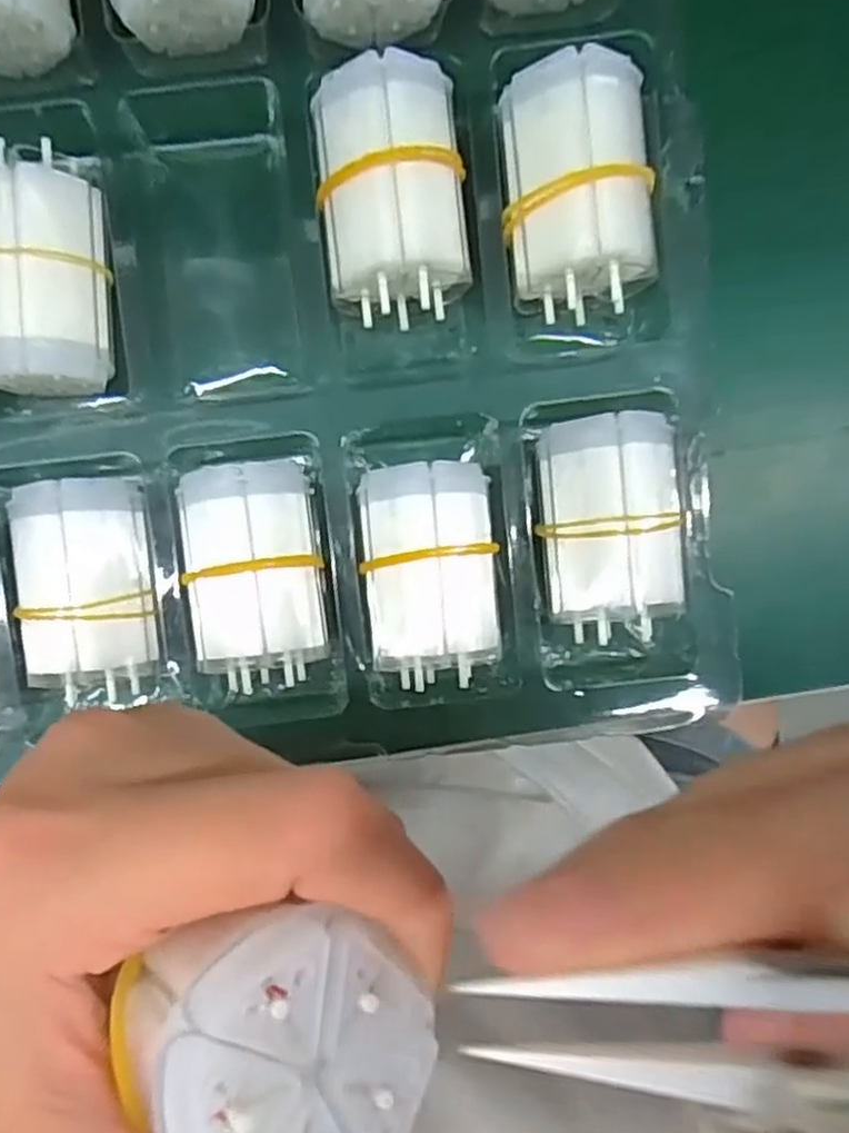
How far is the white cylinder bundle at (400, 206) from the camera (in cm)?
23.1
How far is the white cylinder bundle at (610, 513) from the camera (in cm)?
23.8
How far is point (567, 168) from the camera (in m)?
0.21
